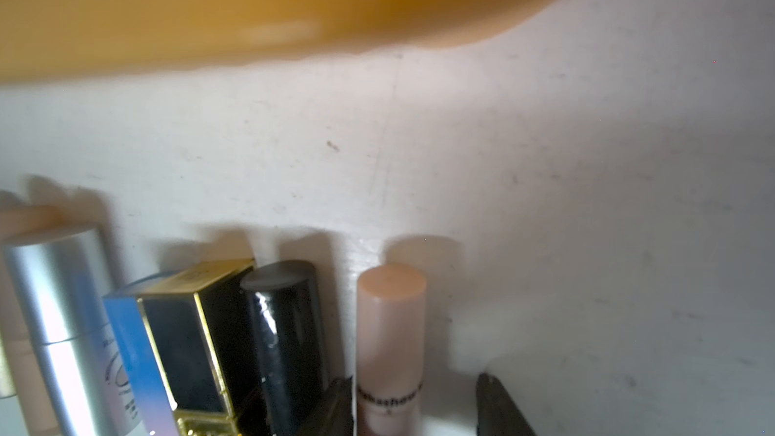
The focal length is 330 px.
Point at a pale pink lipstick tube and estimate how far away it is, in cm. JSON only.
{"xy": [391, 285], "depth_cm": 8.2}
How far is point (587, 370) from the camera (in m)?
0.088
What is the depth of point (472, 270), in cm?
8.9
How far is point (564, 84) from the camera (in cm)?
7.4
